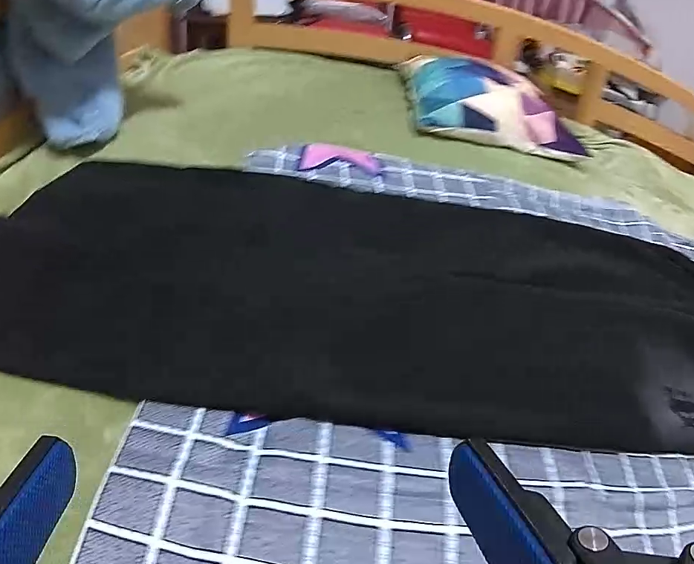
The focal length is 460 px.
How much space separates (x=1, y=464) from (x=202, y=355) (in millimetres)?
161

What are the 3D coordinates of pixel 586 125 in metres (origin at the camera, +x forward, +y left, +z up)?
(1.096, -0.681, 0.432)

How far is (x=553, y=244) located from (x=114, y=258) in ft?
1.57

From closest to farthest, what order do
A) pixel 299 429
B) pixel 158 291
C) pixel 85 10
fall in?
pixel 299 429 < pixel 158 291 < pixel 85 10

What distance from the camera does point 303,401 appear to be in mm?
298

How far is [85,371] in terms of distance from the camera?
0.28 meters

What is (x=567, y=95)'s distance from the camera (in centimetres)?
166.1

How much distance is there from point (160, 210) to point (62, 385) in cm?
22.5

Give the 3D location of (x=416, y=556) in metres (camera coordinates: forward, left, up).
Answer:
(0.228, -0.046, -0.155)

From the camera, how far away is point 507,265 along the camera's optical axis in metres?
0.47

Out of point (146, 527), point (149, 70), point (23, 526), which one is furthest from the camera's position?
point (149, 70)

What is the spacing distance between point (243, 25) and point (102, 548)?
3.636ft

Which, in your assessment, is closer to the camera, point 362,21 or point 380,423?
point 380,423

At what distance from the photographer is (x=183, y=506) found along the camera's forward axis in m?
0.22

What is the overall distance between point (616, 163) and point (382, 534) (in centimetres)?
102.2

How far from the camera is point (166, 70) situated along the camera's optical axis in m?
0.89

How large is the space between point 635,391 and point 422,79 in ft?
2.33

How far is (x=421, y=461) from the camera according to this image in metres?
0.28

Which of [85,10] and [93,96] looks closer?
[85,10]

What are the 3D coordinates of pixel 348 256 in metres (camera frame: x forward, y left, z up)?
(0.429, -0.001, 0.023)

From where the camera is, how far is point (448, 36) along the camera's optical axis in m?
1.74

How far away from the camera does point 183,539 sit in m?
0.21

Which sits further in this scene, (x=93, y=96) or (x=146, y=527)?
(x=93, y=96)
